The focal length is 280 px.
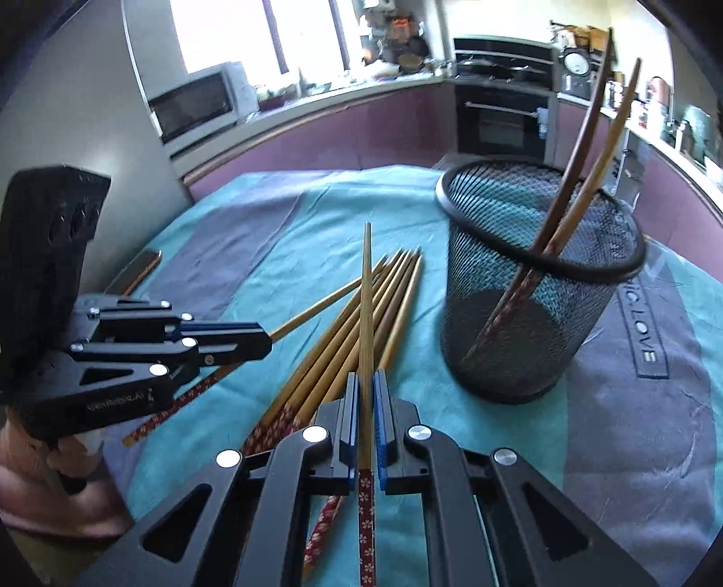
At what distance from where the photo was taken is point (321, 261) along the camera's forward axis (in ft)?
0.75

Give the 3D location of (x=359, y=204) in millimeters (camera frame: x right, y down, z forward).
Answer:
(-3, -112, 270)

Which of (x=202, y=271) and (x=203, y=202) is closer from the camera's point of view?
(x=202, y=271)

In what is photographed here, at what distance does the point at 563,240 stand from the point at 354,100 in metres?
1.14

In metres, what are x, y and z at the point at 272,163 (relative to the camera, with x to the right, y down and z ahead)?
(-0.260, -0.428, 0.684)

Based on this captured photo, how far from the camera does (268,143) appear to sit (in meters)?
0.64

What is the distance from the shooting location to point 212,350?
121mm

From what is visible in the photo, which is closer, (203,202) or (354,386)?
(354,386)

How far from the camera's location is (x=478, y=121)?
1.67 meters

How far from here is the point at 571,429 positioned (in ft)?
0.35

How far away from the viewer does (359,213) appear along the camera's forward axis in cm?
26.3

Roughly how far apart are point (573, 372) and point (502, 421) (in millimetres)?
57

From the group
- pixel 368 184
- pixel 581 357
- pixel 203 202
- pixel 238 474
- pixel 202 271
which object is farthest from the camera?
pixel 203 202

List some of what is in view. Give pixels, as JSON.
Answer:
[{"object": "red floral handle", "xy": [366, 519]}, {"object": "black mesh cup", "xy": [538, 289]}]

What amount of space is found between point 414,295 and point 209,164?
2.060 feet

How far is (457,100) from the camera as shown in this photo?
1.60 m

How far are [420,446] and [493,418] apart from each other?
7.2 cm

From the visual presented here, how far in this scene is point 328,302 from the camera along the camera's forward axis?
17.9cm
